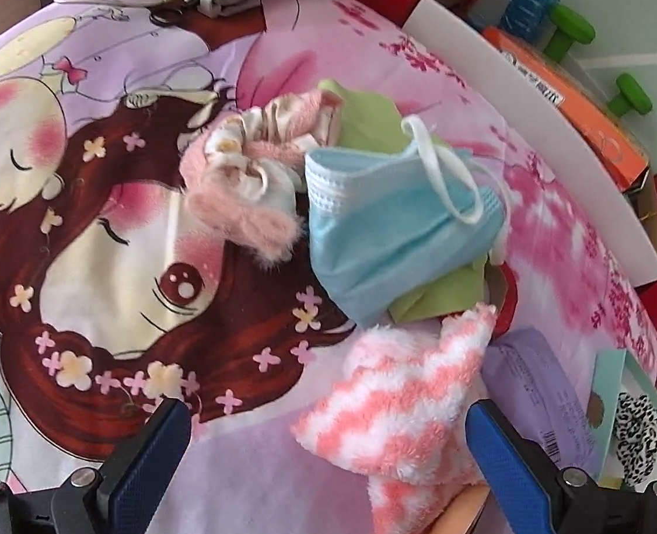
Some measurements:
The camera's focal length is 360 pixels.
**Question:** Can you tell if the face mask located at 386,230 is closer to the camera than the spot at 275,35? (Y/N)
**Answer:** Y.

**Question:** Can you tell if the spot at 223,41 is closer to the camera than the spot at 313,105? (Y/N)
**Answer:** N.

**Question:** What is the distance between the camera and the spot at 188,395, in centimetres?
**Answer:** 13.0

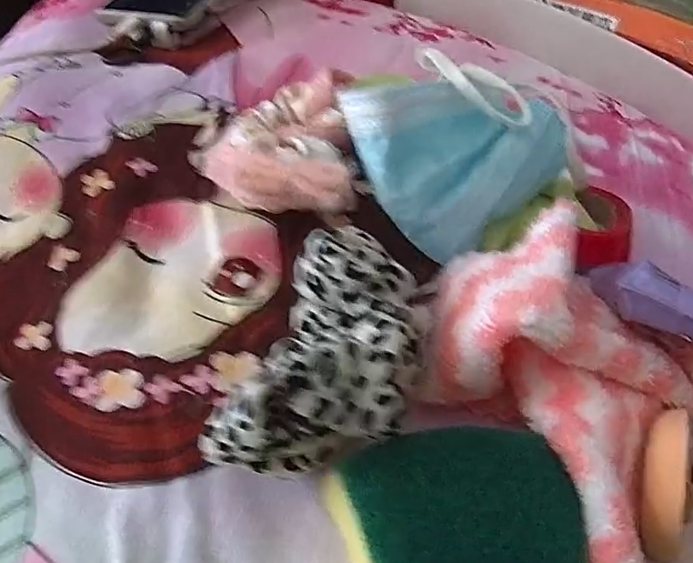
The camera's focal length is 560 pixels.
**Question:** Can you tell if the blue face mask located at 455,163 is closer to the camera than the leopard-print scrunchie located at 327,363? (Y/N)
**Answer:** N.

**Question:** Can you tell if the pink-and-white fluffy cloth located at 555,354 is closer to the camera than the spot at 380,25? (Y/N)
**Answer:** Y.

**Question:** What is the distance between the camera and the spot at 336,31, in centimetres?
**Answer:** 35.2

